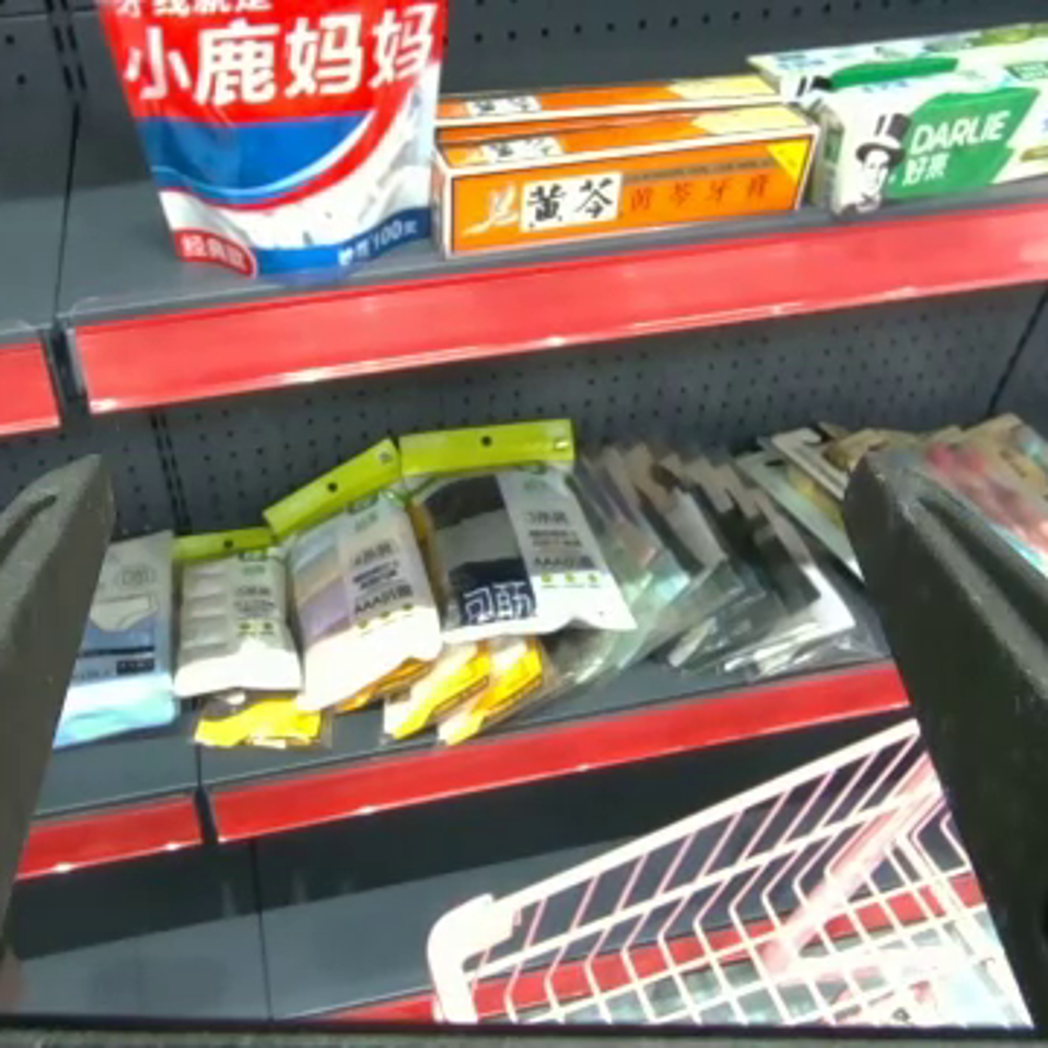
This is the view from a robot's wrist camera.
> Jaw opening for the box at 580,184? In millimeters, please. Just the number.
46
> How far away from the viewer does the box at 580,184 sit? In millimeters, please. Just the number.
448
